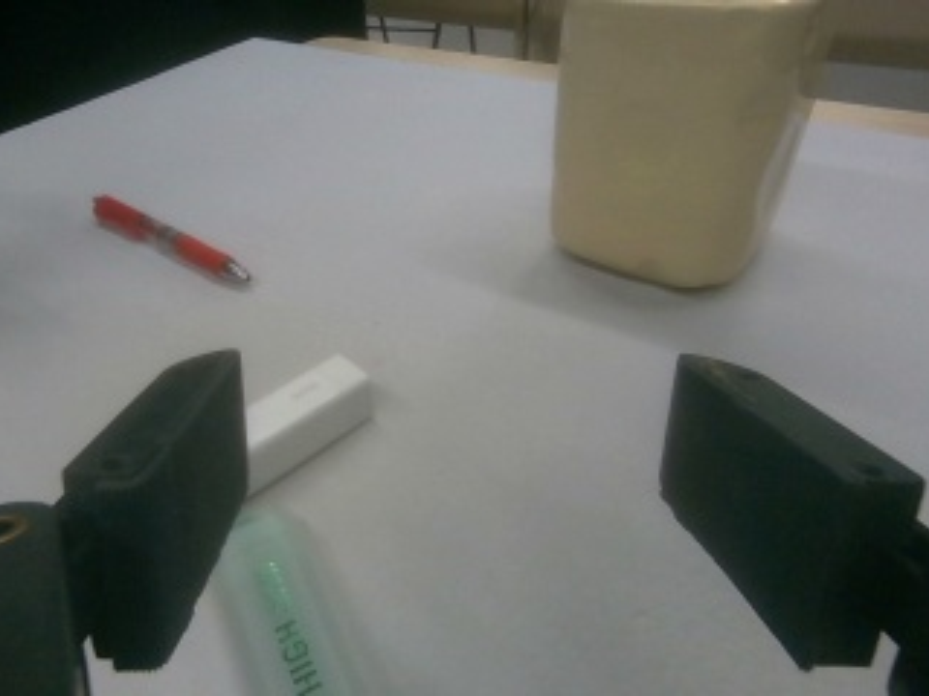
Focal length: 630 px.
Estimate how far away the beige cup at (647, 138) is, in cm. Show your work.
Real size ~ 8.9 cm
Edge pixels: (555, 134), (796, 146)
Size in the image = sqrt((796 - 555)**2 + (146 - 134)**2) = 241 px
Distance from the camera = focal length * real size / size in the image = 630 * 8.9 / 241 = 23.3 cm
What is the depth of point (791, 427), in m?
0.076
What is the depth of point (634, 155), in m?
0.243
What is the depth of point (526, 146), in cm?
39.0
